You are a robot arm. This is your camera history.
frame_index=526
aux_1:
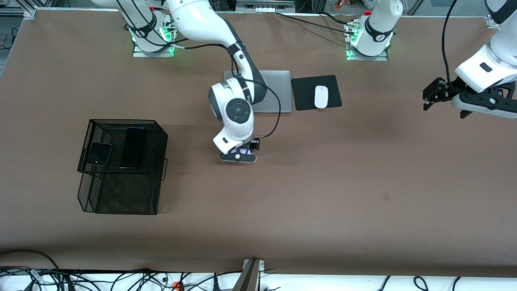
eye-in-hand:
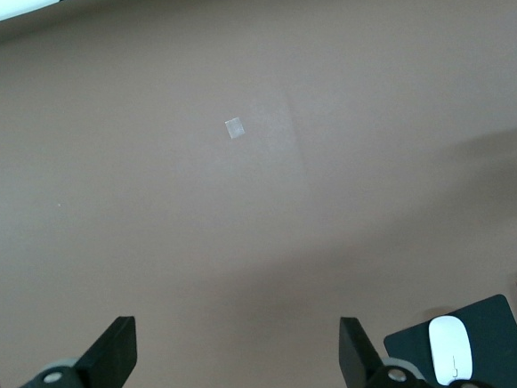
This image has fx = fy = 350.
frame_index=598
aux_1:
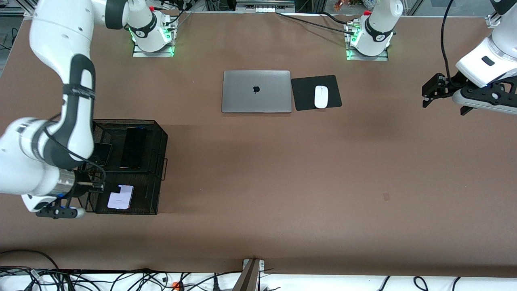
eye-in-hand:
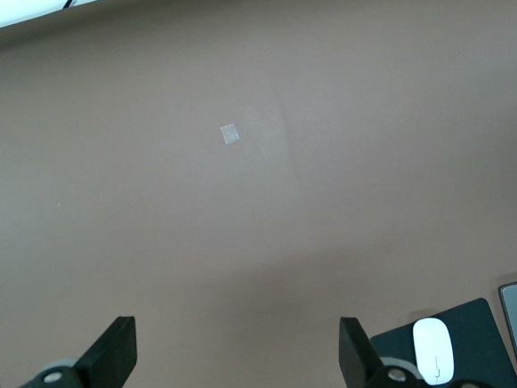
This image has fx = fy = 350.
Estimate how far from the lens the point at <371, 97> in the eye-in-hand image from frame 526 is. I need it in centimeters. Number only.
54.8

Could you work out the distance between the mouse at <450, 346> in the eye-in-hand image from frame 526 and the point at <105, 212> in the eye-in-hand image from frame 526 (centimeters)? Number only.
60.0

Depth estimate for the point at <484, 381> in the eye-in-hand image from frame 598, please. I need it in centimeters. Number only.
56.6

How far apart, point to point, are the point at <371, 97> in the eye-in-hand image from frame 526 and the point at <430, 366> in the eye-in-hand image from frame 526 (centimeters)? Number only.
44.5

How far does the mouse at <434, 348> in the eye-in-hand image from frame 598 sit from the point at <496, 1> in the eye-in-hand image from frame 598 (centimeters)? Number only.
57.4

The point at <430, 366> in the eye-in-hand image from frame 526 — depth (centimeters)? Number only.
55.1

